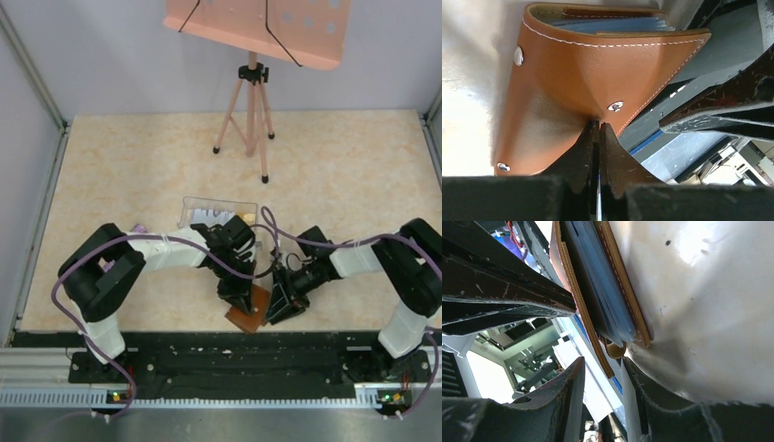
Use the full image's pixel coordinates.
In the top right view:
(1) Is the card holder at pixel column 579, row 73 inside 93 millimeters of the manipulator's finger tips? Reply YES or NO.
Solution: YES.
